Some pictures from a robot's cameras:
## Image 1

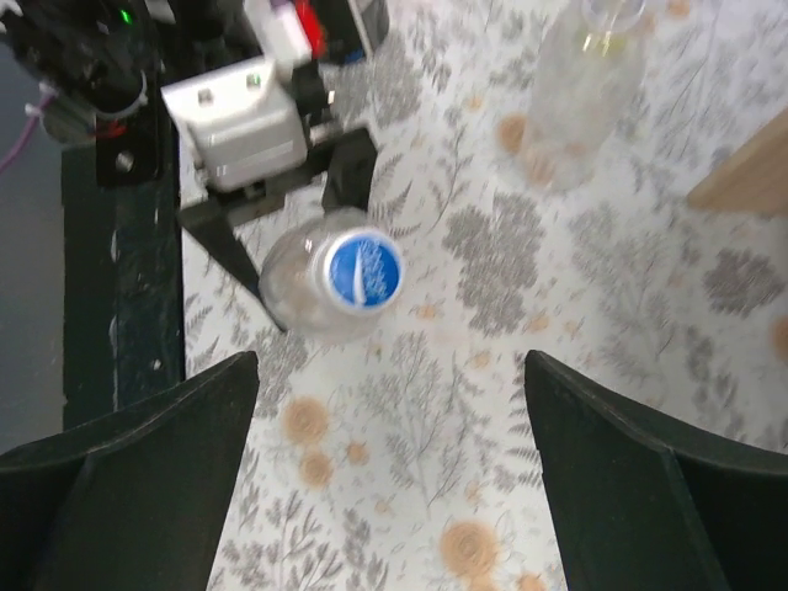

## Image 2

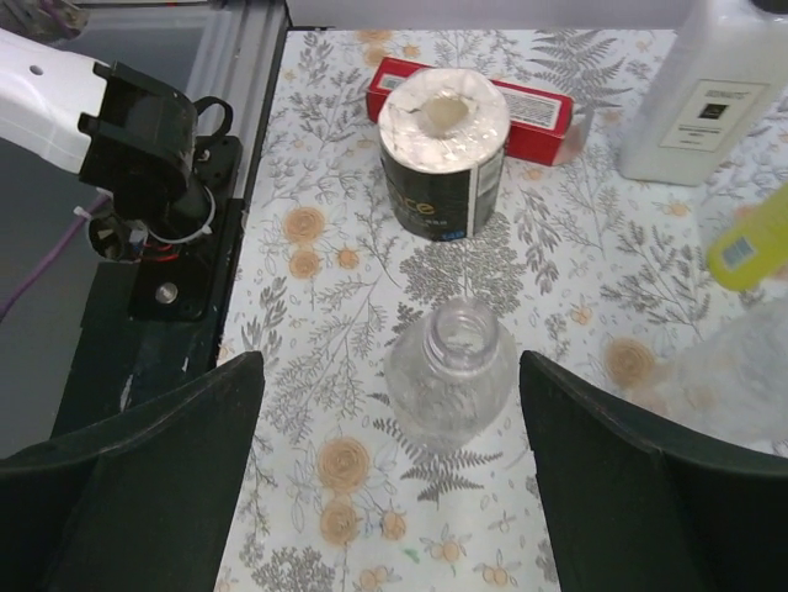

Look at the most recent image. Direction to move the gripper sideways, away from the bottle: left.
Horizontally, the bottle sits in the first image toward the right.
